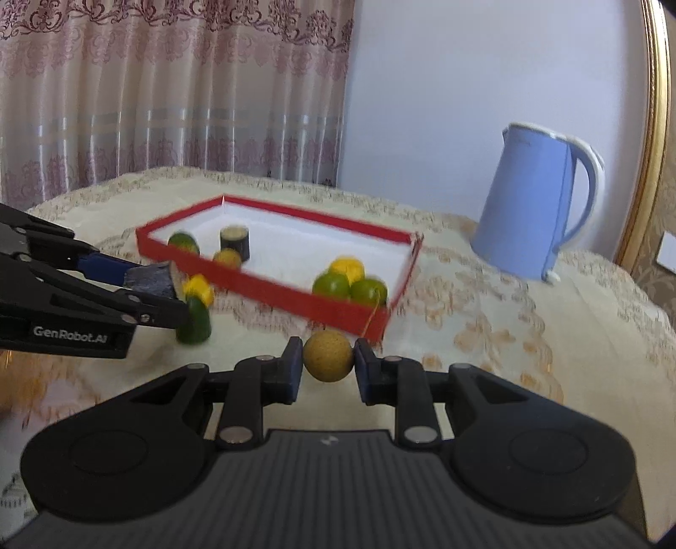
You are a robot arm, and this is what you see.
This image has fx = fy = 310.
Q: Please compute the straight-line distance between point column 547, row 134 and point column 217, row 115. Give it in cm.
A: around 107.0 centimeters
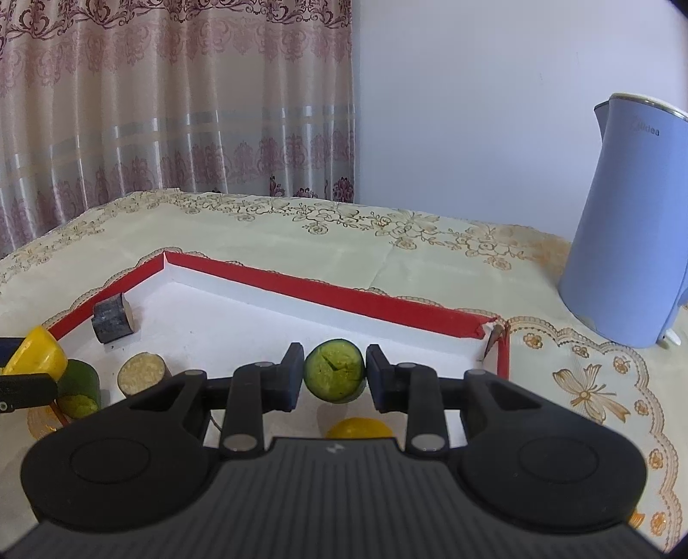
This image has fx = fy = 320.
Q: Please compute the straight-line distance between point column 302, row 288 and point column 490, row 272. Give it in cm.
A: around 21.6 centimeters
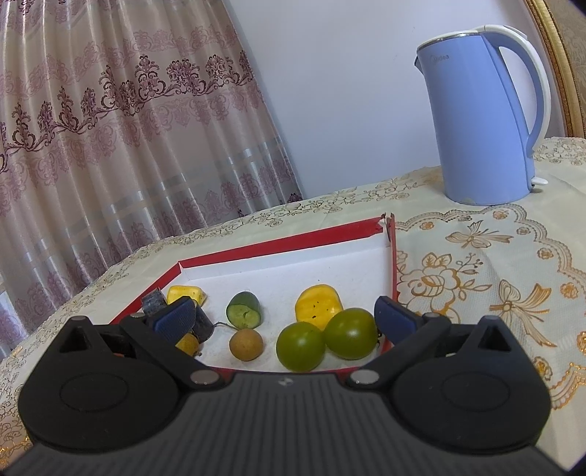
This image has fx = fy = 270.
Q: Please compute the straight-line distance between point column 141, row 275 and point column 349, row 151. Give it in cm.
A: around 95.0 centimeters
